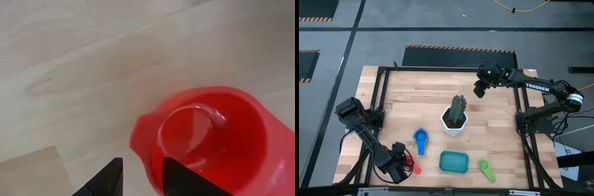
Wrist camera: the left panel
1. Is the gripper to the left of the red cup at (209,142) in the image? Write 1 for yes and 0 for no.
1
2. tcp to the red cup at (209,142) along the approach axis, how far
1.1 inches
